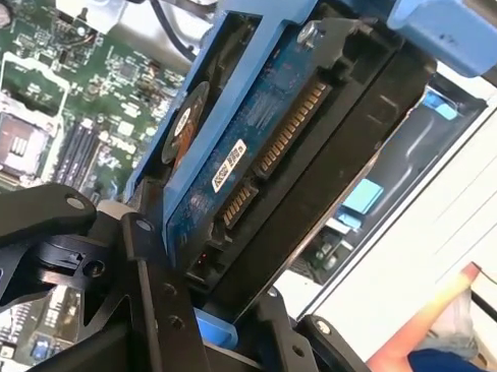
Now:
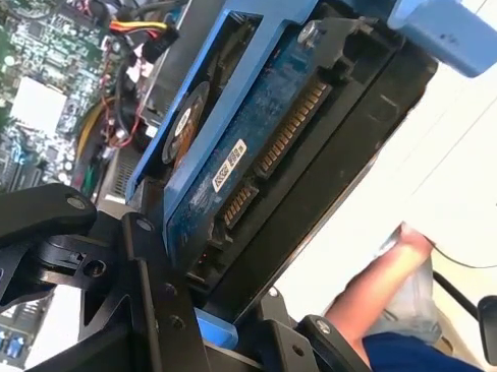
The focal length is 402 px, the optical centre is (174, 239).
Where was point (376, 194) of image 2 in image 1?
[450, 238]
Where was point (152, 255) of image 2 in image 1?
on the gripper
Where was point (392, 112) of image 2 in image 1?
on the gripper
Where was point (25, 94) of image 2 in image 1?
hidden
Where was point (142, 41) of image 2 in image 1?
hidden
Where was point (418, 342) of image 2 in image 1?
[456, 357]
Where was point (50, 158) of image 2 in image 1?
hidden
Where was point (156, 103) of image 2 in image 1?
hidden
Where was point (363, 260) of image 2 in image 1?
[431, 294]
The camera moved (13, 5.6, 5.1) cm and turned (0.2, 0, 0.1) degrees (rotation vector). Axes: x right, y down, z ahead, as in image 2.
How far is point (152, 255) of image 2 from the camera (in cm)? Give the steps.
Same point in image 1: it moves with the camera, so can't triangulate
Depth by eye ≈ 9.9 cm
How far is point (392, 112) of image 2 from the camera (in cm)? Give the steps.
Same point in image 1: it moves with the camera, so can't triangulate
Depth by eye ≈ 8.3 cm
